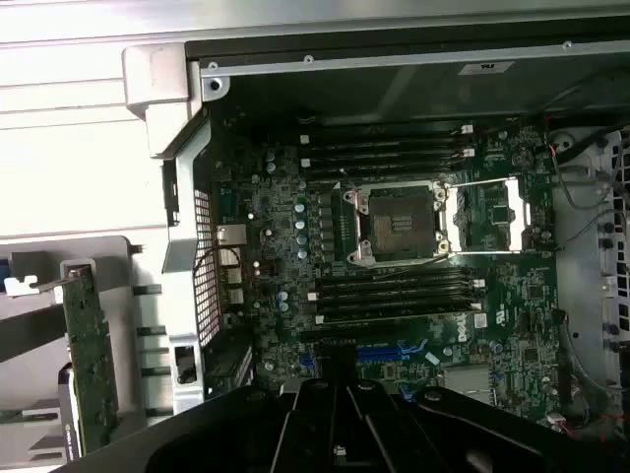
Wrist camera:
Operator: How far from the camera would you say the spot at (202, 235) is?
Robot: 27.9 cm
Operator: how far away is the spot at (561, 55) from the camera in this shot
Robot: 20.6 cm
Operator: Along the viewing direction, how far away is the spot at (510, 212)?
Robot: 31.2 cm
